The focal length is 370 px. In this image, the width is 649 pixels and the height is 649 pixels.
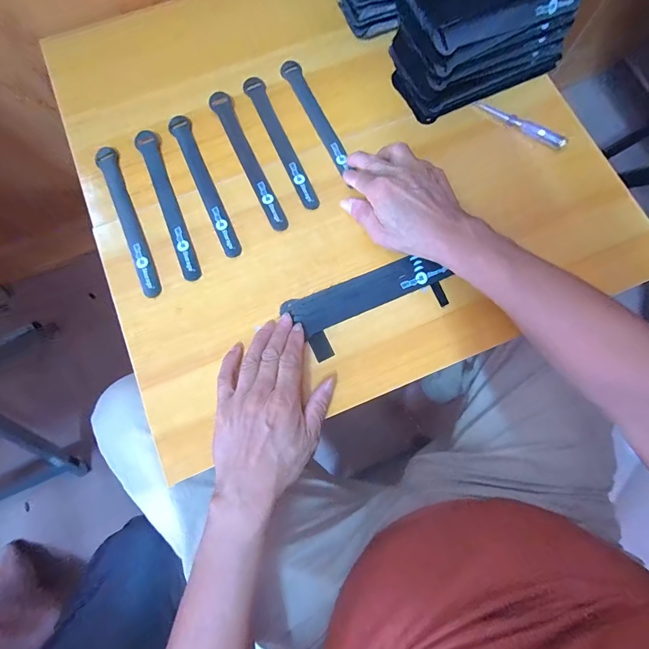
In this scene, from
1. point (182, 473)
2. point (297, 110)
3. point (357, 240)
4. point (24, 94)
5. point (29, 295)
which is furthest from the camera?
point (29, 295)

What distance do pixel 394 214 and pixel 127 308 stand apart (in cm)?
29.8

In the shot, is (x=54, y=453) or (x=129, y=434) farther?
(x=54, y=453)

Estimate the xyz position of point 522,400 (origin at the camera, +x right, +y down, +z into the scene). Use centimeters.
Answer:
(24.8, 9.6, 46.1)

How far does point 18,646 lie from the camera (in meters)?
0.674

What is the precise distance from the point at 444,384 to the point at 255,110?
1.731 feet

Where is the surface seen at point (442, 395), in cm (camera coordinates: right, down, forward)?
(21.9, 13.3, 68.6)

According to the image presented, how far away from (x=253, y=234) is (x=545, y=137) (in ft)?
1.201

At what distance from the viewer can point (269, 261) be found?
0.413 m

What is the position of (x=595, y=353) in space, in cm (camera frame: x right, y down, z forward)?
(22.8, 2.5, 30.9)

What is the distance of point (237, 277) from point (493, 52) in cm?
37.6

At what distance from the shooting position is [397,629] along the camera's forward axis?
271mm

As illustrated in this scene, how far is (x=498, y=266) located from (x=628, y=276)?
0.253m

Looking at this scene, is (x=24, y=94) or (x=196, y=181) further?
(x=24, y=94)

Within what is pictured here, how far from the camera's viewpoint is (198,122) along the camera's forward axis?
0.455m

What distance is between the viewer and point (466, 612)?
0.264 metres

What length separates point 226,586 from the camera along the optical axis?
297 millimetres

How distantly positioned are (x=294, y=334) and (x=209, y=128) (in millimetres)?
286

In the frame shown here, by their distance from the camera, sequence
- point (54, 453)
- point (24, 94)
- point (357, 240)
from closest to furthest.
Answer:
point (357, 240)
point (24, 94)
point (54, 453)

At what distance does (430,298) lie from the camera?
1.320 feet

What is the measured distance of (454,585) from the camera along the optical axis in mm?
284

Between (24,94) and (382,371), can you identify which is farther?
(24,94)

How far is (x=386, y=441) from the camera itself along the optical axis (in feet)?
2.801
